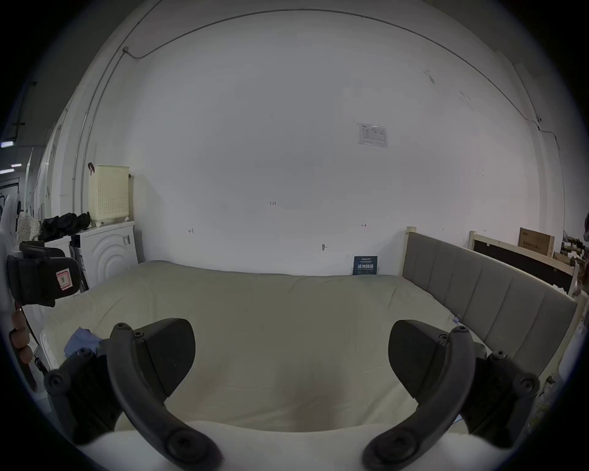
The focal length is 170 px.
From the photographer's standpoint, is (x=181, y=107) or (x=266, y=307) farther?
(x=181, y=107)

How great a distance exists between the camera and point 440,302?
1.978 feet

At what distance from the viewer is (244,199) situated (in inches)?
43.60

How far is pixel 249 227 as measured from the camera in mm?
1137

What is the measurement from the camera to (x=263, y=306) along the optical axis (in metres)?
0.737

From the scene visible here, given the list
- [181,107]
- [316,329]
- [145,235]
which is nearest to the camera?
[316,329]

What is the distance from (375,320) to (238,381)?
1.792 feet

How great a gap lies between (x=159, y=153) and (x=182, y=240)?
785mm

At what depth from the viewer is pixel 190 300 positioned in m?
0.711

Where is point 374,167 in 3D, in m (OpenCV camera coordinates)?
(0.534, -0.456, 1.037)

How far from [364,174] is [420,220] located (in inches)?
21.64

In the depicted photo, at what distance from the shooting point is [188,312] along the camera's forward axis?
614mm

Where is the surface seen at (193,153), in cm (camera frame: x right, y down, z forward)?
(-75.1, -61.3, 106.1)

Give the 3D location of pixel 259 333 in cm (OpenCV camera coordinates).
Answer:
(-12.5, 34.9, 55.2)

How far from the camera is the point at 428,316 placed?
0.544 meters

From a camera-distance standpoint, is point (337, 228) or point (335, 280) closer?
point (335, 280)

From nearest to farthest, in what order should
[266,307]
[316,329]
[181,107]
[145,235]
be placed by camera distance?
[316,329] → [266,307] → [181,107] → [145,235]

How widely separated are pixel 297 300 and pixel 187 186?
3.584ft

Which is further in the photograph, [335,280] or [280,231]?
[280,231]

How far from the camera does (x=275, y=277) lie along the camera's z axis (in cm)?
105.9

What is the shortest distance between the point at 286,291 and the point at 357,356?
51.1 centimetres

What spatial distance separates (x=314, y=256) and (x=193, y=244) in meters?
0.905

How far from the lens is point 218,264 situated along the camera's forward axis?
118.9 centimetres
